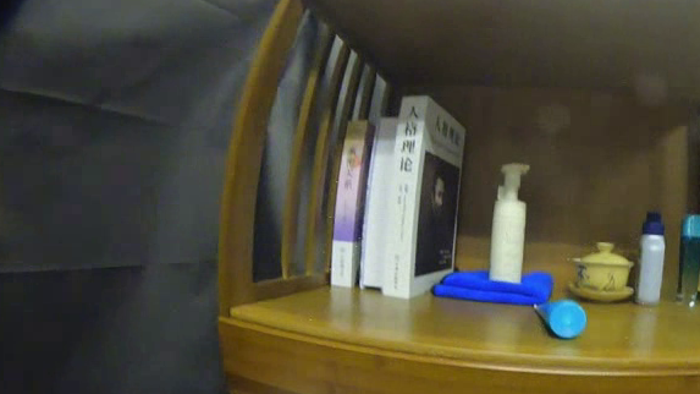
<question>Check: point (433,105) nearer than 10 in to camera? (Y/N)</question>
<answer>N</answer>
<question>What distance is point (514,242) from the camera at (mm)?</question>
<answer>The distance between the lens and point (514,242) is 469 mm.</answer>
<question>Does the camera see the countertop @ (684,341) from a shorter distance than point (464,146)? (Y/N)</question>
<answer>Y</answer>
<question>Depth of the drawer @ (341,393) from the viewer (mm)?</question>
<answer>The drawer @ (341,393) has a depth from the camera of 271 mm.</answer>
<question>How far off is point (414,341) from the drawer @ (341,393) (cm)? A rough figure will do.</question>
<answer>The 3D distance between the drawer @ (341,393) and point (414,341) comes to 7 cm.</answer>
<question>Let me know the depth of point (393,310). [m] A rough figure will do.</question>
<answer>Looking through the camera, point (393,310) is about 0.38 m away.</answer>
